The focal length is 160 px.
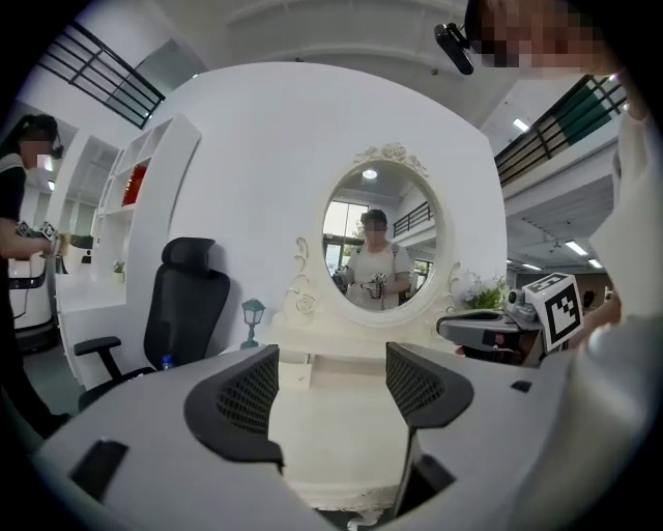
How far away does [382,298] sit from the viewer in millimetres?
554

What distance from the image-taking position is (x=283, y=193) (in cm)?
65.5

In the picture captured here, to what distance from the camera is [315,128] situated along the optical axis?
2.038ft

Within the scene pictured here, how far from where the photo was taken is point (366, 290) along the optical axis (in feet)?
1.832

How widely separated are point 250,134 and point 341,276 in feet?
3.153

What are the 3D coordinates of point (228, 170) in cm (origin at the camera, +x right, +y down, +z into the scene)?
(-55.7, -51.4, 69.0)

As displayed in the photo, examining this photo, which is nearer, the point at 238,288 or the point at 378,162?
the point at 378,162

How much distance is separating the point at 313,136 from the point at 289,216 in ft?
1.373

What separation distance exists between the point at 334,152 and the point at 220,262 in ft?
2.366

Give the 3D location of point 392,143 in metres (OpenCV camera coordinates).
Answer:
(0.247, -0.486, 0.512)

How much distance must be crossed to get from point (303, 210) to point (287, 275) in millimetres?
280

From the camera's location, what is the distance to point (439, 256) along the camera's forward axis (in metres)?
0.535

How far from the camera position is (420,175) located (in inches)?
20.45

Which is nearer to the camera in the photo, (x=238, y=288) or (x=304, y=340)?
(x=304, y=340)

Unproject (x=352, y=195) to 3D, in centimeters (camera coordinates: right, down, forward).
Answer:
(8.7, -27.0, 57.9)

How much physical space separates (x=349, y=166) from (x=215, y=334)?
96.9 cm

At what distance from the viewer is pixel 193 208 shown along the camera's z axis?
0.690 m

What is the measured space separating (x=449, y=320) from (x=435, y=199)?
21.47 inches

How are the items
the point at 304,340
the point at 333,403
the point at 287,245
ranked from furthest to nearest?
the point at 287,245
the point at 304,340
the point at 333,403

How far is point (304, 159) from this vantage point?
0.639 meters

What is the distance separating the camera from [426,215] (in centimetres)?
57.2

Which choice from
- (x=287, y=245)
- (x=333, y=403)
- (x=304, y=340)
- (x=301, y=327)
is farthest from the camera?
(x=287, y=245)

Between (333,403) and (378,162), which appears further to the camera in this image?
(378,162)
